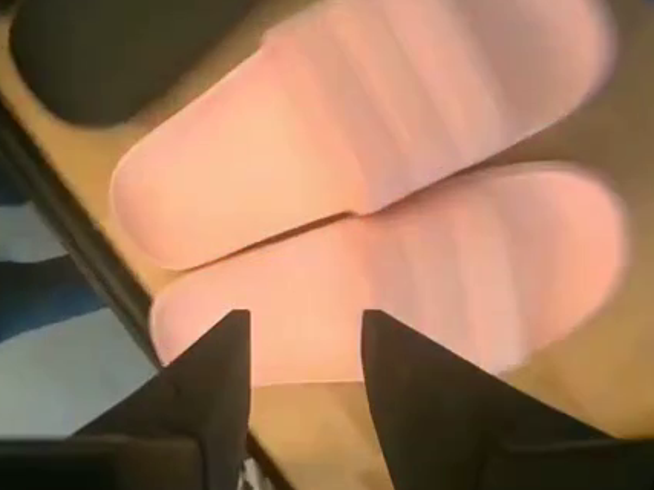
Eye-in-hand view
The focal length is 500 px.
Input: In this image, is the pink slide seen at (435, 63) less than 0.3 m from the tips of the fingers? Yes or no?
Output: Yes
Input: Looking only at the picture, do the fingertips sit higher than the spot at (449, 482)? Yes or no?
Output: Yes
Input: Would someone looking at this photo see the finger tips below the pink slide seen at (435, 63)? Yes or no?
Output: Yes
